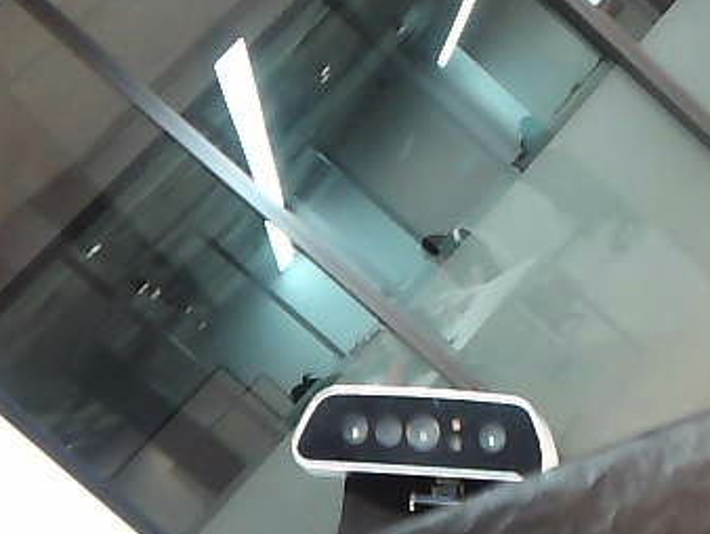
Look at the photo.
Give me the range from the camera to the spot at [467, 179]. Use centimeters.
356 cm.
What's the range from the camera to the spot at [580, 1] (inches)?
118 in.
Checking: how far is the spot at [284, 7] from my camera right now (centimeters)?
369 cm.
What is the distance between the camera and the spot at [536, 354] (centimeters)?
283 cm.
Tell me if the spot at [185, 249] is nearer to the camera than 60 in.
No.
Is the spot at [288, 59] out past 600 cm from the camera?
No.
